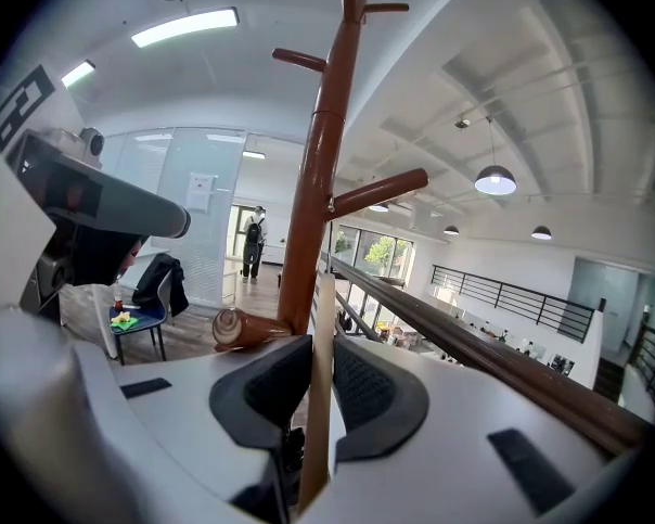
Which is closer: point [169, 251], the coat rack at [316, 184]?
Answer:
coat rack at [316, 184]
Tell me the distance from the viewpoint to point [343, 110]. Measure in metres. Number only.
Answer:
0.113
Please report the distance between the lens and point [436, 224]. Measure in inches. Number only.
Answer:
190.6
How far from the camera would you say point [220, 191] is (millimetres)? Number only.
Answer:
1714
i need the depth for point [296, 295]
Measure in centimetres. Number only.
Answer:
13.4
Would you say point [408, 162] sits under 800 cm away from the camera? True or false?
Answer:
True.
